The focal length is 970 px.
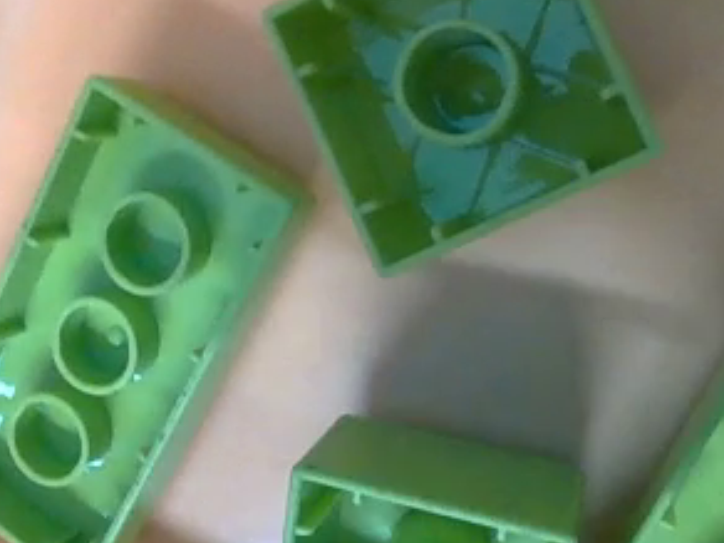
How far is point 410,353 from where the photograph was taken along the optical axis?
12.8cm

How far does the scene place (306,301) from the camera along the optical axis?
5.16 inches

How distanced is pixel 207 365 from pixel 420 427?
29mm

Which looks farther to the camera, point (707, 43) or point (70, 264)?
point (70, 264)

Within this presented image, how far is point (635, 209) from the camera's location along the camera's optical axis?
0.117 m

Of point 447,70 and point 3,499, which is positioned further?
point 3,499

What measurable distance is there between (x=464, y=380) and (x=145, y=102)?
2.15 inches

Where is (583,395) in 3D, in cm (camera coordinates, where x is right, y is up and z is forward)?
(2.8, -1.5, 12.3)

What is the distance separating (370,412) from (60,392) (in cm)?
4.2

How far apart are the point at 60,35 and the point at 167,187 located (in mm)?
29

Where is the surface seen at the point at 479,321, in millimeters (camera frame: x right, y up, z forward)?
(15, -6, 125)

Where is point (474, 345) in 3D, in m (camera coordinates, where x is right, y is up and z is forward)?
(0.014, -0.009, 0.125)

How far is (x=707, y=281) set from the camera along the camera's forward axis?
0.381 ft

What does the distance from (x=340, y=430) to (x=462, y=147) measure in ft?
0.132

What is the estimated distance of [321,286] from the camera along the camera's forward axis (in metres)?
0.130

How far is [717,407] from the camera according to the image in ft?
0.351

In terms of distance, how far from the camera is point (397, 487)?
0.110 metres

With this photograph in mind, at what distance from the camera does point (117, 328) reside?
0.132 meters

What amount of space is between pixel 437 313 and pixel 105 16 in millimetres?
61

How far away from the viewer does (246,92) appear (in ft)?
0.420
